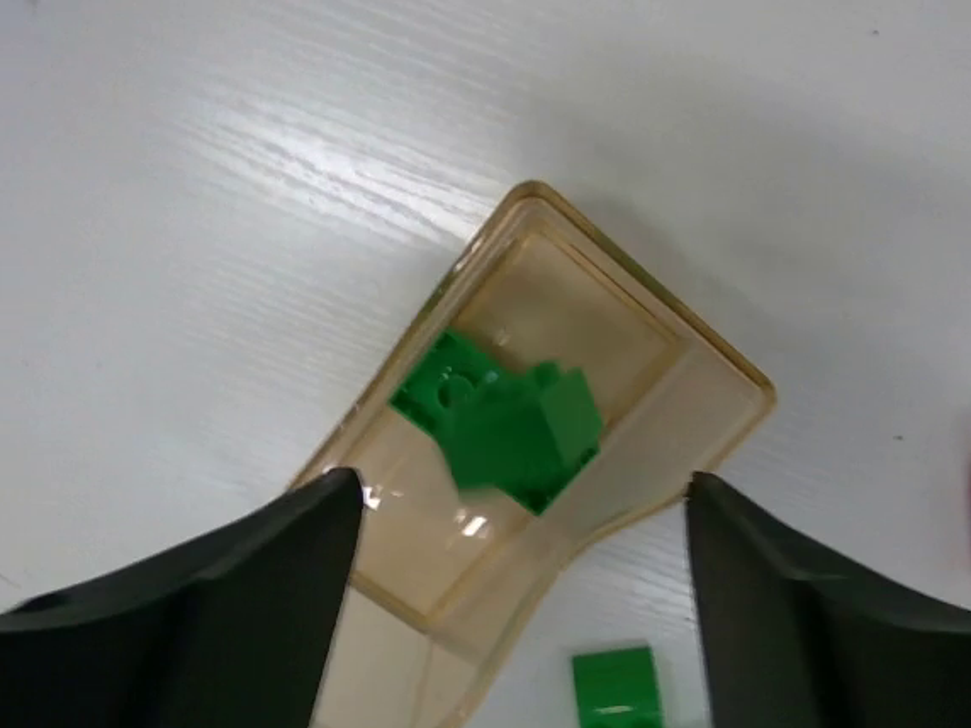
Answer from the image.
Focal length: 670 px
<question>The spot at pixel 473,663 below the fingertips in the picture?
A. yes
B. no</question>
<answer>A.</answer>
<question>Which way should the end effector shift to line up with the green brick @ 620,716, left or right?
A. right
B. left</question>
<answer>A.</answer>
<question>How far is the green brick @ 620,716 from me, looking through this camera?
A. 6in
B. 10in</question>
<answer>B.</answer>
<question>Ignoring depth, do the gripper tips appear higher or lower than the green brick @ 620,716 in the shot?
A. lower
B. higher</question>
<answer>B.</answer>
